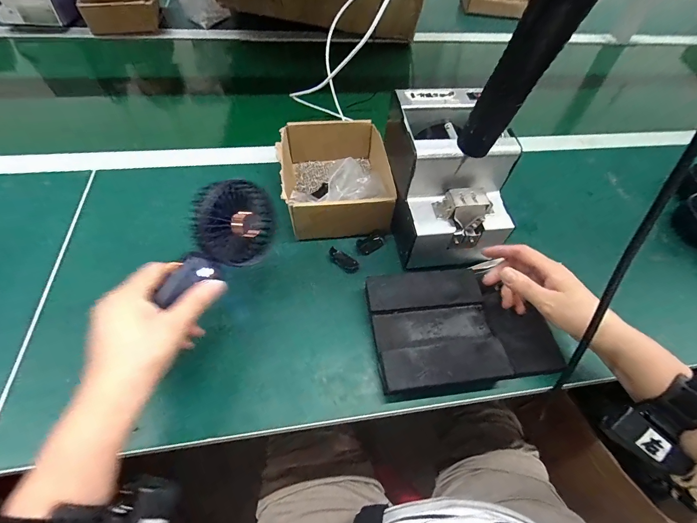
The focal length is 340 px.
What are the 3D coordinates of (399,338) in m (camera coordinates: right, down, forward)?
(0.059, 0.089, 0.384)

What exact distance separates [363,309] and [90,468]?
278 mm

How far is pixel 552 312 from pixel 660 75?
0.991 metres

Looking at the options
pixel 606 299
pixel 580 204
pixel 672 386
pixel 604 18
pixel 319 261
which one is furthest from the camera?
pixel 604 18

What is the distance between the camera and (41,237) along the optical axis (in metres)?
0.483

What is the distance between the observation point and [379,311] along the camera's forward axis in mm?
401

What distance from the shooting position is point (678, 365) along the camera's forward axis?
1.011 ft

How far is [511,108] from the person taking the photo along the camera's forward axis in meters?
0.287

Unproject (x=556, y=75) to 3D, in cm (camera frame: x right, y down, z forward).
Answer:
(68.5, -61.2, 109.6)

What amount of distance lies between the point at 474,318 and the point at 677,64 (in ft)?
3.166

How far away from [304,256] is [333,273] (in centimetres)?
4.6

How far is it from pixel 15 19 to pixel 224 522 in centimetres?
136.2

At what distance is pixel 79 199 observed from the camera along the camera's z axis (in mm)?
515

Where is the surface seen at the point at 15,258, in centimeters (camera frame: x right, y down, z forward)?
(-43.9, -0.3, 46.6)

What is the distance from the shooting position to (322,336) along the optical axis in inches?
15.88

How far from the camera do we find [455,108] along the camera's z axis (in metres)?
0.417

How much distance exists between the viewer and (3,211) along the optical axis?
50.5 centimetres

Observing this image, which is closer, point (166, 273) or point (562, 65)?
point (166, 273)

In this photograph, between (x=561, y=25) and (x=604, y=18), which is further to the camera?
(x=604, y=18)

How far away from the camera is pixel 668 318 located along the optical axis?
48.8 centimetres

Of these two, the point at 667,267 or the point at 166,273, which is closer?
the point at 166,273

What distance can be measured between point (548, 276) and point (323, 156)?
459 millimetres

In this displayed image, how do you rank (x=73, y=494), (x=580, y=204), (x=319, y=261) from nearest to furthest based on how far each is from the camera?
(x=73, y=494)
(x=319, y=261)
(x=580, y=204)
